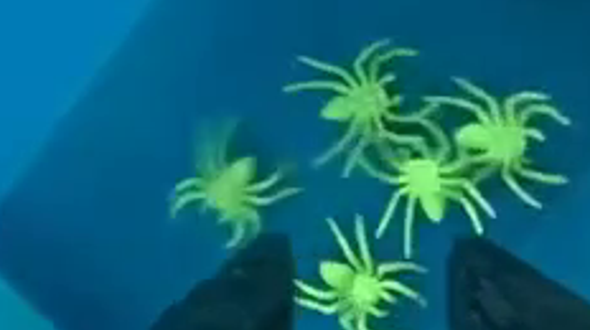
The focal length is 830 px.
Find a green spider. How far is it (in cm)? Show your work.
Location: (497, 135)
Opposite edges: (473, 161), (554, 104)
Span in pixels = sqrt((554 - 473)^2 + (161 - 104)^2) = 99 px
Actual span ≈ 2.3 cm
Distance from the camera = focal length * actual span / span in pixels = 830 * 2.3 / 99 = 19.3 cm
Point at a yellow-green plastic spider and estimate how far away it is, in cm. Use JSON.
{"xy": [357, 295], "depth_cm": 20.6}
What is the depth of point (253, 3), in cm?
20.0
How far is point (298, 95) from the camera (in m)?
0.202
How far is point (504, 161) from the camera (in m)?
0.195
